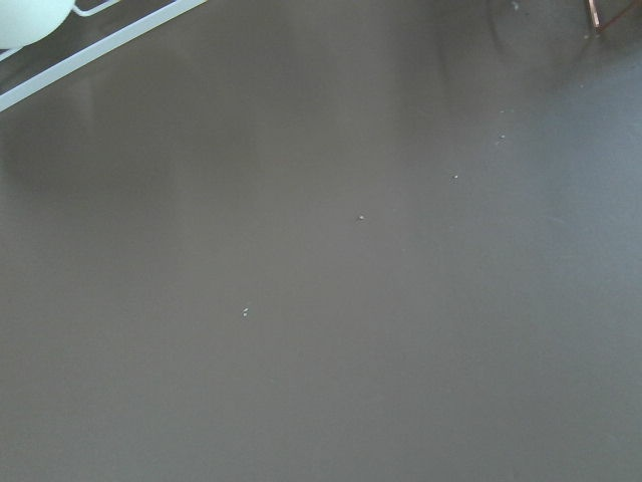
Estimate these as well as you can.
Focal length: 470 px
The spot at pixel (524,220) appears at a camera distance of 351 millimeters.
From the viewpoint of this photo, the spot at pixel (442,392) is 330 millimeters away.
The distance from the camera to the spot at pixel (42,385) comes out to 319 millimeters.
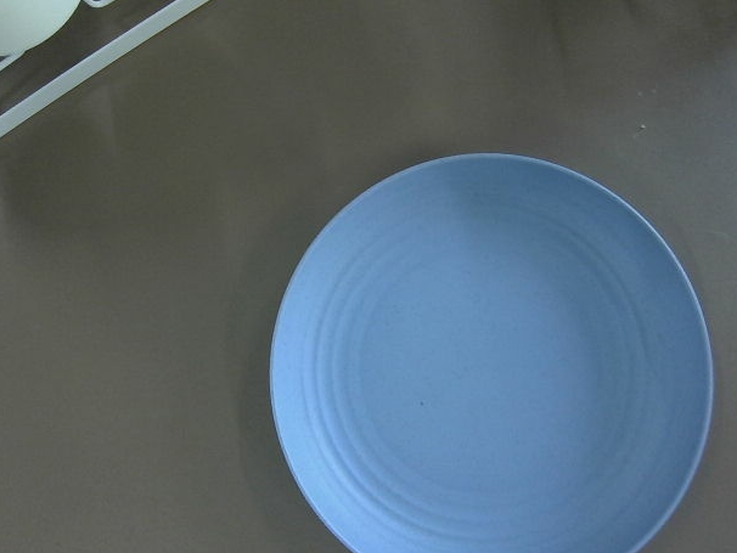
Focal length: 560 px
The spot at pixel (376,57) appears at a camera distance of 333 millimeters.
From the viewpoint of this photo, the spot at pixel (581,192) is 311 millimeters away.
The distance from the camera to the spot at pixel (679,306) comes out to 306 millimeters.
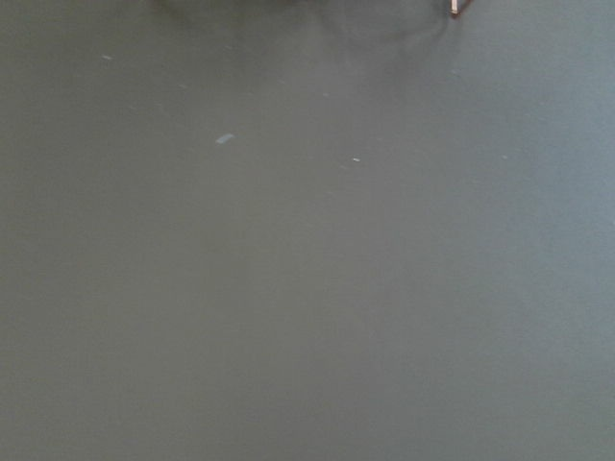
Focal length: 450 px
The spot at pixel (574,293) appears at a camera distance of 278 millimeters.
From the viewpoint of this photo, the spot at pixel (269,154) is 262 millimeters away.
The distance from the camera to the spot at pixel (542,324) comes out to 274 millimeters.
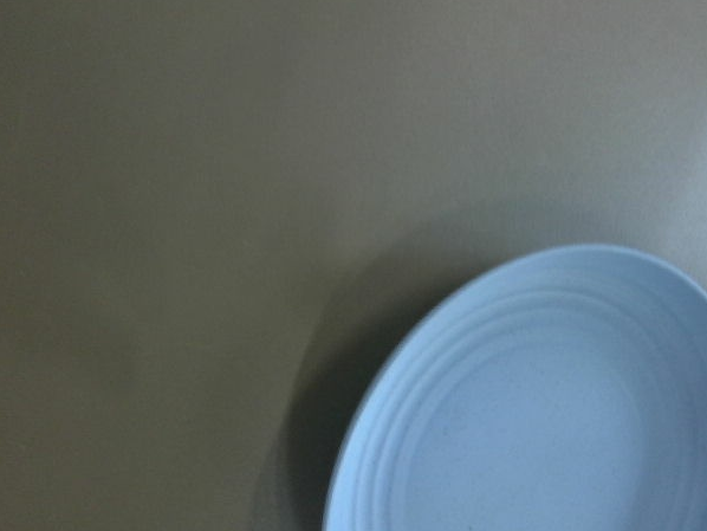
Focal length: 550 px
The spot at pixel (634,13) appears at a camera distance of 254 millimeters.
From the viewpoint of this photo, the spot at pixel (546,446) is 253 millimeters away.
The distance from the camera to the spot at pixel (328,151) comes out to 214 millimeters.
